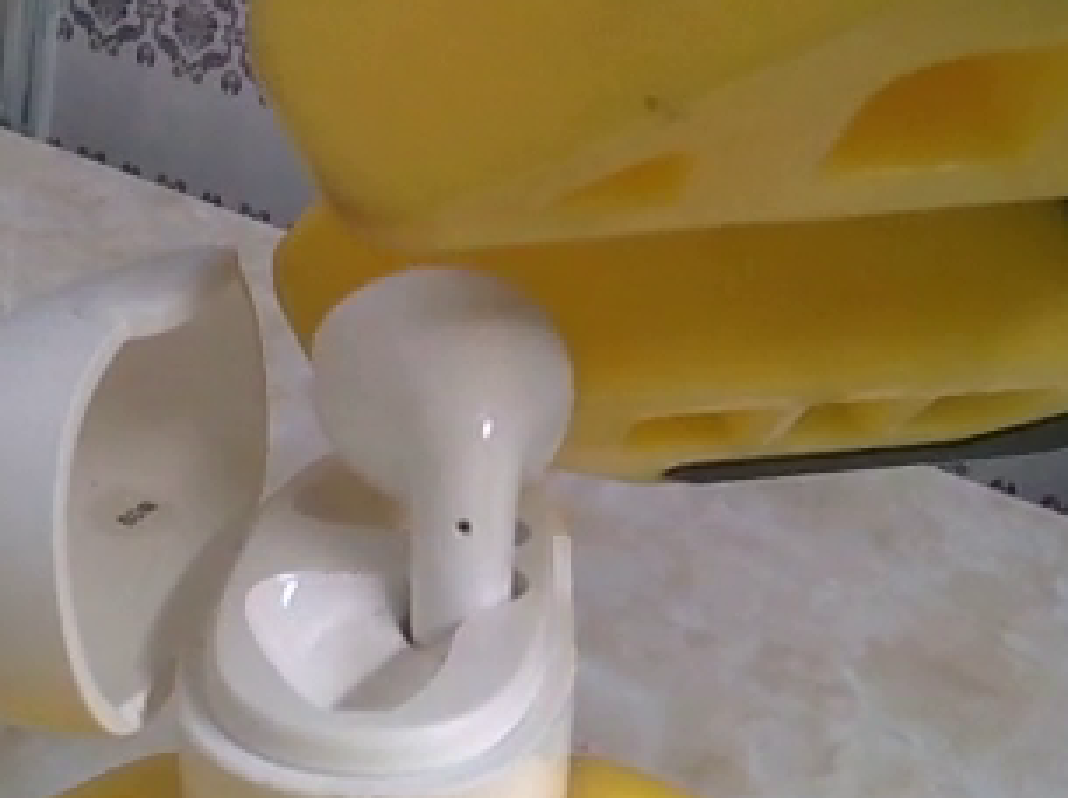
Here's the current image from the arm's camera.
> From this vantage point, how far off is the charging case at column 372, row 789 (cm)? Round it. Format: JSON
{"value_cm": 6}
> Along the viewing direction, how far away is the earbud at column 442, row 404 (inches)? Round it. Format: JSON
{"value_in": 3}
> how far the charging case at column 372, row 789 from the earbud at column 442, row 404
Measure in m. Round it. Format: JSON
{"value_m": 0.02}
